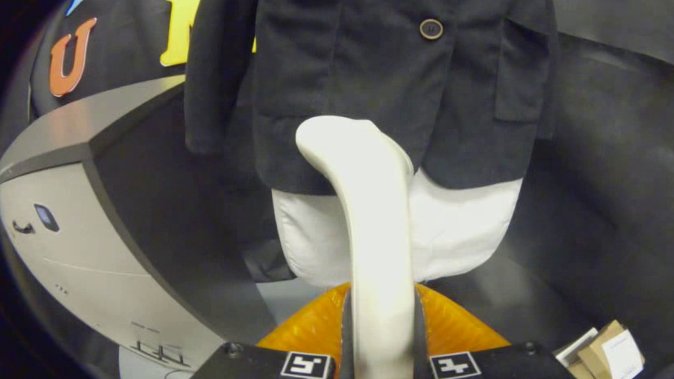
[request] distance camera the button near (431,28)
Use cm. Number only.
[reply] 17.9
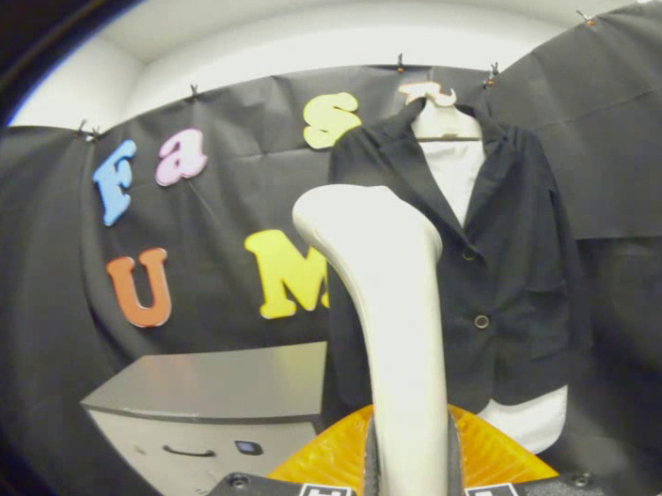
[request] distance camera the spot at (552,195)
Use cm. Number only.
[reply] 43.3
